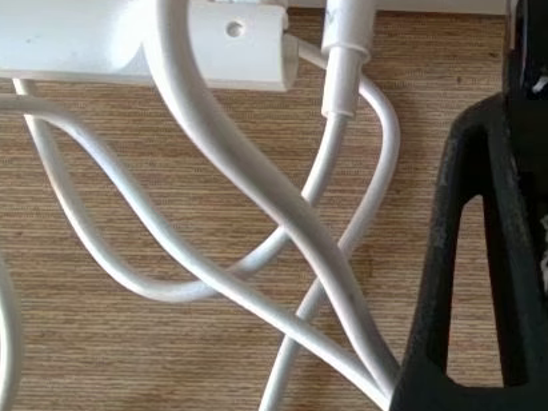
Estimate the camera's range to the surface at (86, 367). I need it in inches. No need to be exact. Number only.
6

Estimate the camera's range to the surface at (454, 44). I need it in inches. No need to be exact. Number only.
6

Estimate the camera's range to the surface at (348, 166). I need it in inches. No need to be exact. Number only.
6

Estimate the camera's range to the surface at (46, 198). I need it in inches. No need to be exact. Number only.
7

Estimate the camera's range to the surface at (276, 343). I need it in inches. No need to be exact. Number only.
6

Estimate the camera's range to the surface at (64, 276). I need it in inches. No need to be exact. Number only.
7

